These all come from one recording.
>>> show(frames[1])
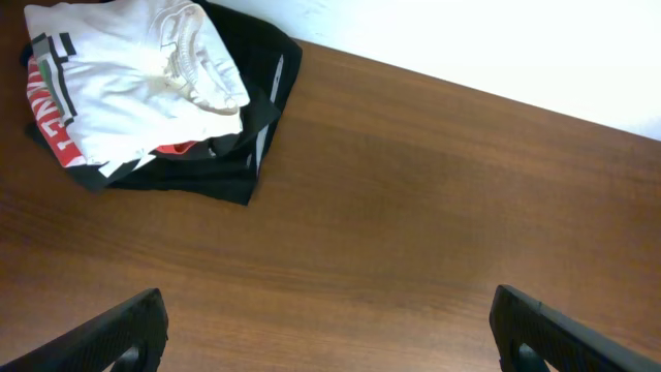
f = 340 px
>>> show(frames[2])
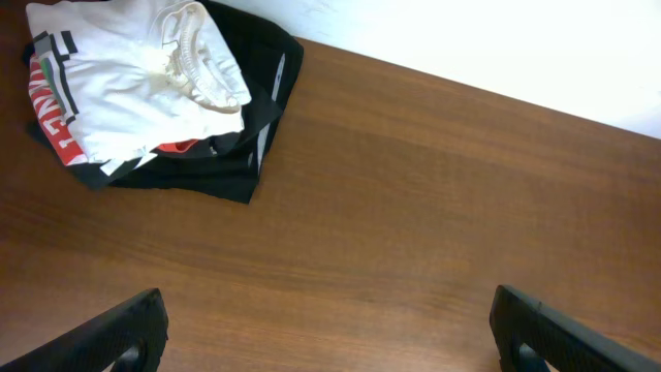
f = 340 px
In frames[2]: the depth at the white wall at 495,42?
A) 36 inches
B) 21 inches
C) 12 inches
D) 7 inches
B
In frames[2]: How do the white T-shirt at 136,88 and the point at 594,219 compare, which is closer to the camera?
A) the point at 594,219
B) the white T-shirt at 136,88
B
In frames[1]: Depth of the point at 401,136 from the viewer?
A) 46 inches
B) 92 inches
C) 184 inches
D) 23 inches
D
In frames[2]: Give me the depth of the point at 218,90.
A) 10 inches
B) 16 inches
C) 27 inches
B
